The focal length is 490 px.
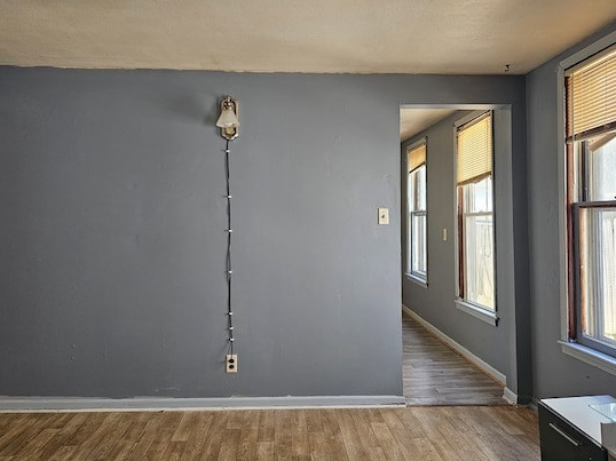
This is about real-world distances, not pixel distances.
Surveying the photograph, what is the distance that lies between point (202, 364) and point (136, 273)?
30.2 inches

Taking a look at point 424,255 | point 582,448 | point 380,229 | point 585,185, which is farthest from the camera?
point 424,255

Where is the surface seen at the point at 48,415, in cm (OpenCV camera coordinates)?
(-172, 123, 322)

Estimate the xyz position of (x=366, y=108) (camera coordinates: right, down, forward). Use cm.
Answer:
(42, -87, 344)

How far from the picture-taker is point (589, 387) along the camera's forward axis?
2.81m

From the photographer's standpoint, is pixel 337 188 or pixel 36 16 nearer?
pixel 36 16

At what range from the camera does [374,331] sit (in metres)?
3.44

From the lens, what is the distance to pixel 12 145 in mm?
3262

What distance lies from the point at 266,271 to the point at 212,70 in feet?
4.76

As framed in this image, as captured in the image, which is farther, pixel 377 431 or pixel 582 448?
pixel 377 431

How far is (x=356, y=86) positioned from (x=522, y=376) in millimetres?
2347

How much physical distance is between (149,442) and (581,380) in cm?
253

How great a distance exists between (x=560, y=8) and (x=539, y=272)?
1.71 metres

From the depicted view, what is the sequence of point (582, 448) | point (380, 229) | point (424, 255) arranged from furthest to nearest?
point (424, 255), point (380, 229), point (582, 448)

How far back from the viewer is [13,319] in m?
3.28

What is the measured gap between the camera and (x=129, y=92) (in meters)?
3.31

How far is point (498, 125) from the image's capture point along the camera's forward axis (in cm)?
389

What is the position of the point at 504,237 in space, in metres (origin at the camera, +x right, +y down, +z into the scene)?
(1.50, 0.05, 3.75)

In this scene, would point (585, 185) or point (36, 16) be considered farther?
point (585, 185)

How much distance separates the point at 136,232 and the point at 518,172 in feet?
8.91

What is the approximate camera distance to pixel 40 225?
3.29m

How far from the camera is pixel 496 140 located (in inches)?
155

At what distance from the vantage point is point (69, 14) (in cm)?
240
